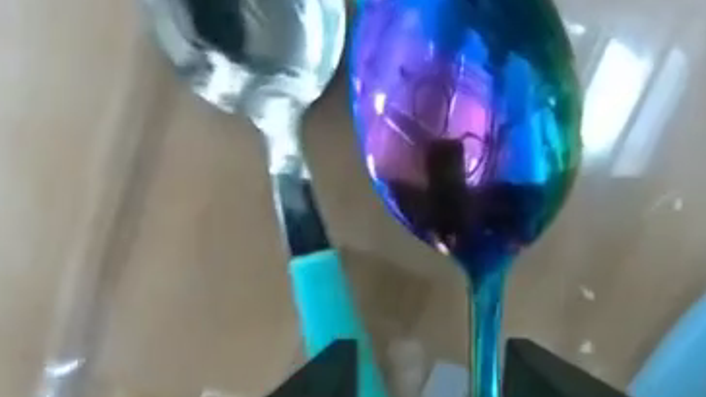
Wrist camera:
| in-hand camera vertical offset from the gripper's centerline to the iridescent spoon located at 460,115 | up by 41 mm |
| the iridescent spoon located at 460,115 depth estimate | 108 mm |
